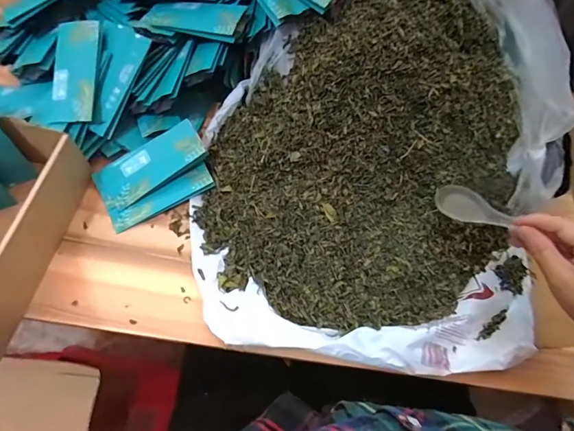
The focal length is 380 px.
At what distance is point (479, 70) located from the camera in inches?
18.06

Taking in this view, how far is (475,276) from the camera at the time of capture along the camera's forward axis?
446 millimetres

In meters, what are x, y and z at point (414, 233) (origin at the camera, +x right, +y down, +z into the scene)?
(0.146, 0.020, 0.435)

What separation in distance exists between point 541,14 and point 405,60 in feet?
0.632

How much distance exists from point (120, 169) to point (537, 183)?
1.687 ft

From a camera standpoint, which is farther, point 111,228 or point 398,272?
point 111,228

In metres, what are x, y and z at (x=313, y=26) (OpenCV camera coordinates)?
(0.034, -0.238, 0.480)

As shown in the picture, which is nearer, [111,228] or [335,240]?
[335,240]

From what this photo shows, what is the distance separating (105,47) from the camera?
1.623 ft

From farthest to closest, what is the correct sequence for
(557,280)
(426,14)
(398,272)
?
(426,14) → (398,272) → (557,280)

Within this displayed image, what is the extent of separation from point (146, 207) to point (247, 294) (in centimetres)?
17.5

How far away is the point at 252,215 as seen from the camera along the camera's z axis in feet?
1.428

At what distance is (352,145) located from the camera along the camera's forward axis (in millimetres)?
432

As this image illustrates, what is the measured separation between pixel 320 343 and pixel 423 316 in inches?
4.78

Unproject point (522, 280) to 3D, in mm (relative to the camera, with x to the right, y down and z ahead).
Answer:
(277, 76, 448)

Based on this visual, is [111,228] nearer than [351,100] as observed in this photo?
No

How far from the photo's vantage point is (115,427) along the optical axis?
1.816 ft

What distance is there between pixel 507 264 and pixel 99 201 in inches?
20.13

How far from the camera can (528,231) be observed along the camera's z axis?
0.343m

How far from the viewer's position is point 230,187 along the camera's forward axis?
478 millimetres

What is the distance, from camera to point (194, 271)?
0.442 m

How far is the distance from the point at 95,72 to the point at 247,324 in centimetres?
36.4

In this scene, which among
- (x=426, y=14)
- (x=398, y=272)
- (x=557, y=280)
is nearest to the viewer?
(x=557, y=280)
